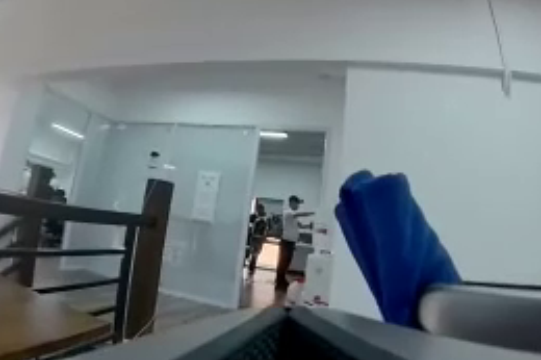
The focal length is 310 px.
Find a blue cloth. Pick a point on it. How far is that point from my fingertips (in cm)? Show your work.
Where the fingertips would meet: at (297, 300), depth ≈ 11.0 cm
Blue cloth: at (392, 242), depth ≈ 12.6 cm
Ahead = object depth - fingertip depth = 12.6 - 11.0 = 1.6 cm
Right of the fingertips ≈ 4.1 cm
Down from the fingertips ≈ -1.7 cm
Straight-line distance = √(ahead² + right² + down²) = √(1.6² + 4.1² + (-1.7)²) = 4.7 cm
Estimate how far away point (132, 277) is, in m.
1.83
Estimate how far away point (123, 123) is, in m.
4.44
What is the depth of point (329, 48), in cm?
192.8
